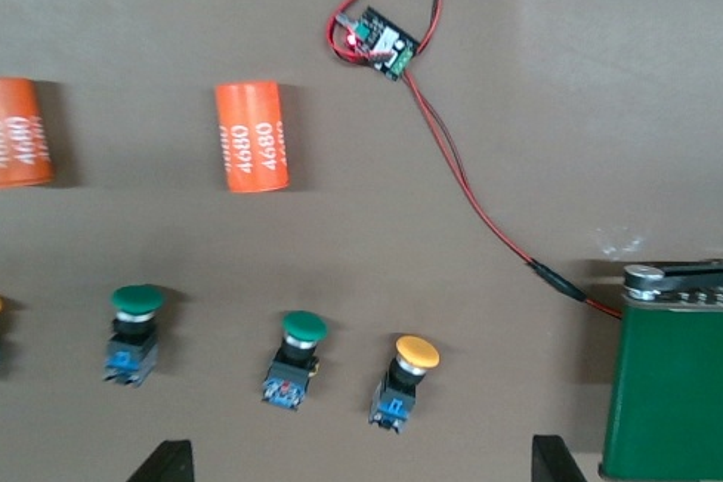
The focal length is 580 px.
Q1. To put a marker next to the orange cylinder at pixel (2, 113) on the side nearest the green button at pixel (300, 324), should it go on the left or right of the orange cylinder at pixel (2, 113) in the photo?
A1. right

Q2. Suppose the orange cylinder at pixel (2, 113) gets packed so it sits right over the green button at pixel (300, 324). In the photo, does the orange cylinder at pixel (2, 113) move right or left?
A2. right

